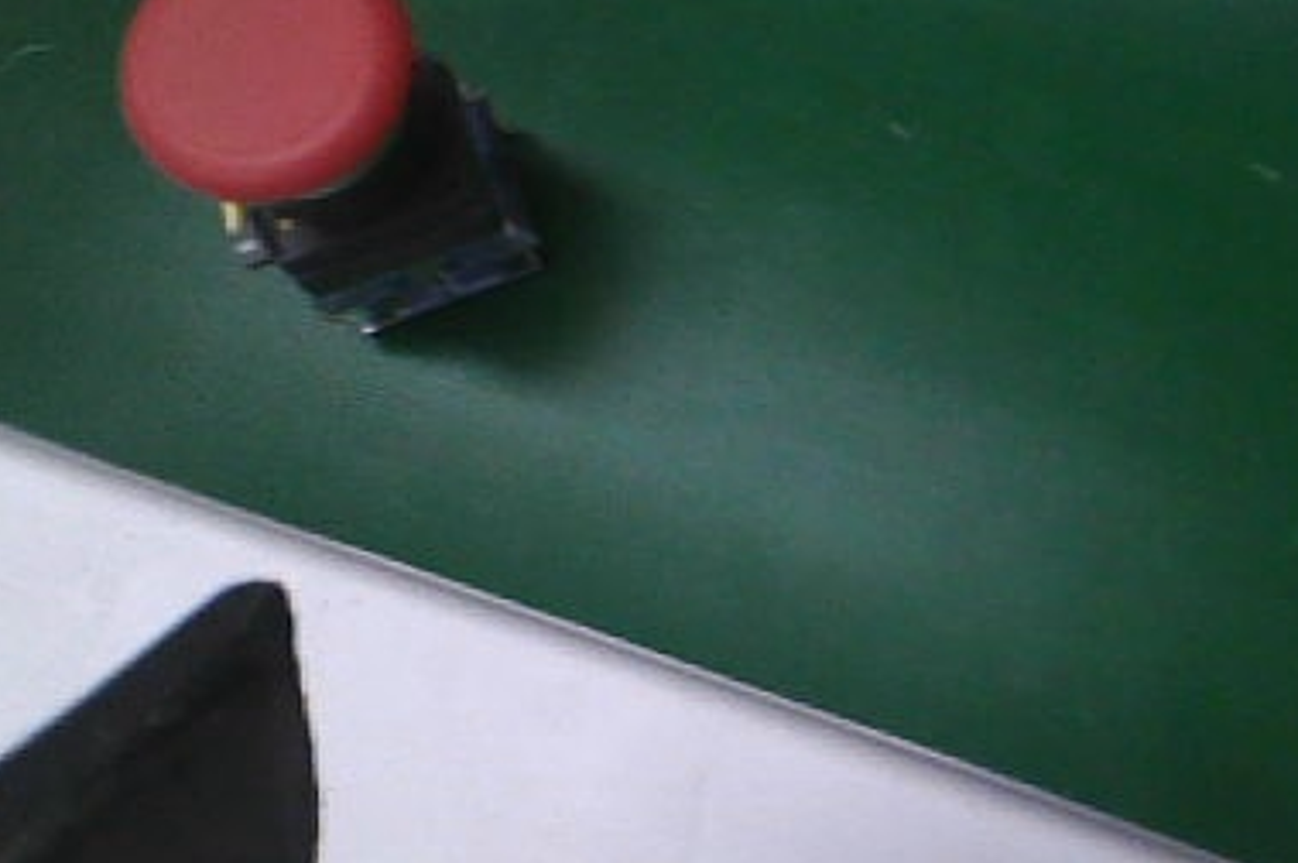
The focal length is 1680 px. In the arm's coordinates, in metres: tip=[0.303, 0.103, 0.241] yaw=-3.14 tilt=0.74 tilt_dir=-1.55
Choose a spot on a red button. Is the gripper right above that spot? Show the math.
Red button: pixel (268, 63)
Going straight down, the gripper lands at: (899, 830)
Gap right in the picture ≈ -0.076 m
Gap up in the picture ≈ 0.085 m
Picture right, in the arm's axes = (cos(yaw), sin(yaw)) = (cos(-3.14), sin(-3.14)) = (-1.000, -0.002)
Picture up, in the arm's axes = (-sin(yaw), cos(yaw)) = (0.002, -1.000)
Move = gap right × picture right + gap up × picture up = -0.076 × (-1.000, -0.002) + 0.085 × (0.002, -1.000) = (0.076, -0.085) m
Goal = tip + move = (0.303, 0.103) + (0.076, -0.085) = (0.379, 0.018) m
Length of the move = √(0.076² + (-0.085)²) = 0.114 m
Lined up (within 0.02 m)? 0.114 ≥ 0.02, so no
